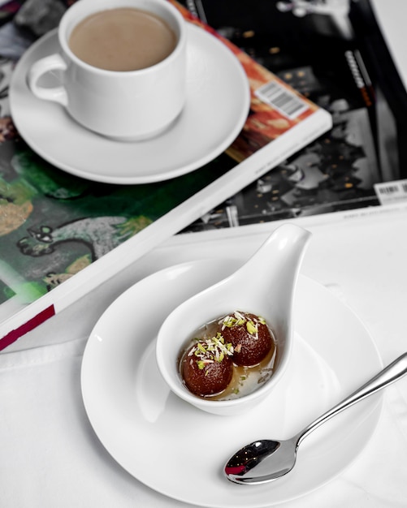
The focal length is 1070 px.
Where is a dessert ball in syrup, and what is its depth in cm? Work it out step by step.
Location: (208, 366)
Edge pixels: (196, 394), (220, 334)
Size in the image = sqrt((220 - 196)**2 + (394 - 334)**2) = 65 px
Actual size ~ 3.5 cm
Distance = focal length * actual size / size in the image = 1070 * 3.5 / 65 = 57.6 cm
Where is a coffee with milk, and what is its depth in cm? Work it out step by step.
Location: (123, 39)
Edge pixels: (69, 40), (176, 39)
Size in the image = sqrt((176 - 69)**2 + (40 - 39)**2) = 107 px
Actual size ~ 6.7 cm
Distance = focal length * actual size / size in the image = 1070 * 6.7 / 107 = 67.0 cm
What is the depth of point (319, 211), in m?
0.691
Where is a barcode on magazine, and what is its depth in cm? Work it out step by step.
Location: (282, 99)
Edge pixels: (259, 88), (305, 110)
Size in the image = sqrt((305 - 259)**2 + (110 - 88)**2) = 51 px
Actual size ~ 3.5 cm
Distance = focal length * actual size / size in the image = 1070 * 3.5 / 51 = 73.4 cm
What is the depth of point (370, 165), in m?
0.715
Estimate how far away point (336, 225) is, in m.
0.688
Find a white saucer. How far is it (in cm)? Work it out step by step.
Location: (208, 437)
Edge pixels: (84, 389), (378, 403)
Size in the image = sqrt((378 - 84)**2 + (403 - 389)**2) = 294 px
Actual size ~ 16.1 cm
Distance = focal length * actual size / size in the image = 1070 * 16.1 / 294 = 58.6 cm
